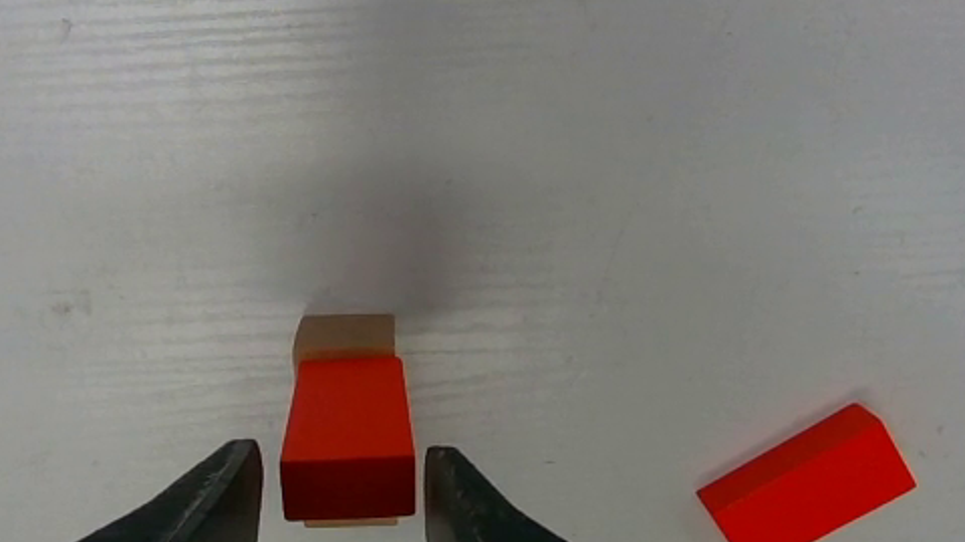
The breadth of the red block at pixel (837,470) is about 3 cm.
The red block at pixel (837,470) sits 21 cm from the camera.
Based on the photo, the length of the red block at pixel (837,470) is estimated at 5 cm.
